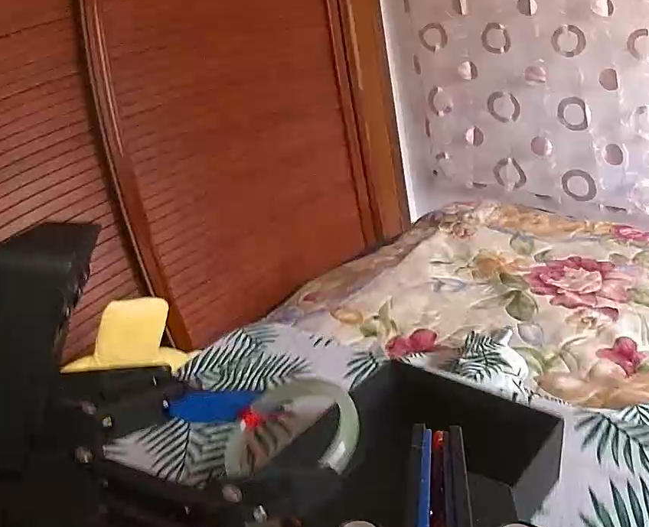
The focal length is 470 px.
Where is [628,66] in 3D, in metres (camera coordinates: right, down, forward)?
(1.127, -0.831, 1.463)

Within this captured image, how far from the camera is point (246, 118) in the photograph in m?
1.10

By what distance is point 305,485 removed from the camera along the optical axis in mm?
166

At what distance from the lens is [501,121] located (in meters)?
1.96

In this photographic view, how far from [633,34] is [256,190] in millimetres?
1524

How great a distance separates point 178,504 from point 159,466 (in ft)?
0.80

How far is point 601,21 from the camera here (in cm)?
146.2

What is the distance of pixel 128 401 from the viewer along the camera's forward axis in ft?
0.68

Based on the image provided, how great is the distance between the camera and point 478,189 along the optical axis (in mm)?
2168

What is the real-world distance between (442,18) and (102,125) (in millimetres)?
1682

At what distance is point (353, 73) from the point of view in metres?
1.31

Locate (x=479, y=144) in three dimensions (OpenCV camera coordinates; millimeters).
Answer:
(698, -574, 2080)

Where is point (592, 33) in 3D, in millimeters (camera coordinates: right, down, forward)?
(995, -974, 1510)

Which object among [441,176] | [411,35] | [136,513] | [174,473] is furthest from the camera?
[441,176]

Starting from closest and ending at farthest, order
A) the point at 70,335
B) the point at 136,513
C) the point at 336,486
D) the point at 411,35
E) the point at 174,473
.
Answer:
the point at 136,513 → the point at 336,486 → the point at 174,473 → the point at 70,335 → the point at 411,35

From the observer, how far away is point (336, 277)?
3.872 feet

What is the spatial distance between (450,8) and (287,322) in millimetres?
1692

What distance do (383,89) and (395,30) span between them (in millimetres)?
318

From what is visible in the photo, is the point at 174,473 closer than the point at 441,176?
Yes

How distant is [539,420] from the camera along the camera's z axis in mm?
227

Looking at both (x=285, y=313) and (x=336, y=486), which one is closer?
(x=336, y=486)

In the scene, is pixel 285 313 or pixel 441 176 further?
pixel 441 176

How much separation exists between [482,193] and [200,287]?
1564 mm
